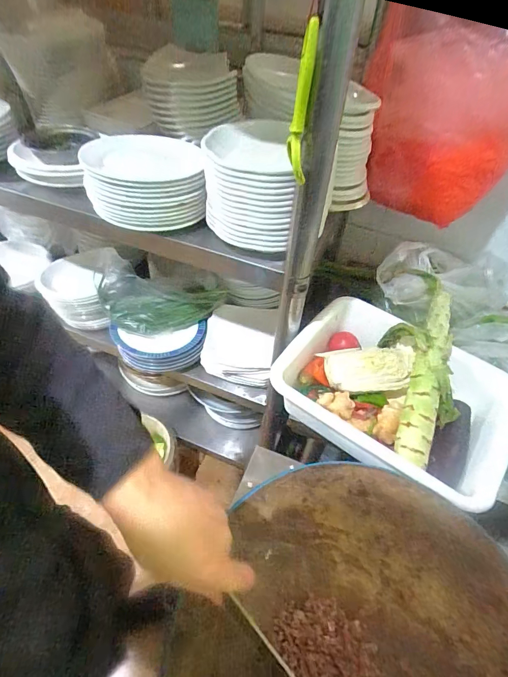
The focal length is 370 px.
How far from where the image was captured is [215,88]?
631 millimetres

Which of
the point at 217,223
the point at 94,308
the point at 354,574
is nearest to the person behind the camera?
the point at 354,574

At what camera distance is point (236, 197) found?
59.2 cm

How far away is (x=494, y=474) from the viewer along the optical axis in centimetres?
57.3

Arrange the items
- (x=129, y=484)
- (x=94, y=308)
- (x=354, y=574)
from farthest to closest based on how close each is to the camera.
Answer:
(x=94, y=308) → (x=354, y=574) → (x=129, y=484)

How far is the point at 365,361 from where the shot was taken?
0.696 metres

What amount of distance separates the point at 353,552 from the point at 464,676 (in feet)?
0.474

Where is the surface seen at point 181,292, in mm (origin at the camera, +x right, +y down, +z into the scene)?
(-186, -119, 948)

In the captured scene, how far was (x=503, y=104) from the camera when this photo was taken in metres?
0.629

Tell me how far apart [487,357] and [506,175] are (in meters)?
0.379

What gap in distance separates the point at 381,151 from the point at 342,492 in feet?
2.113

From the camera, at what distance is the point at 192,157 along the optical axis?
0.684 m

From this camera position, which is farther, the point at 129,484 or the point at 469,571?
the point at 469,571

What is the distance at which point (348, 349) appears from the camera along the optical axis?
2.483 ft

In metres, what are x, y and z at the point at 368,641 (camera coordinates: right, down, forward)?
(0.119, 0.316, 0.384)

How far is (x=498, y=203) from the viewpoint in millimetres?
810

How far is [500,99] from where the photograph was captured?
62.1 centimetres

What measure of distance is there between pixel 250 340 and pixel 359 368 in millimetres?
428

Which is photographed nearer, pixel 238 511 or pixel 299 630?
pixel 299 630

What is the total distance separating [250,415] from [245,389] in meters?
0.299

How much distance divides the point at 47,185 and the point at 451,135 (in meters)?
0.725

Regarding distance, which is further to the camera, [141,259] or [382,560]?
[141,259]

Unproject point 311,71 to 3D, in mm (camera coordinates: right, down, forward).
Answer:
(63, -292, 402)
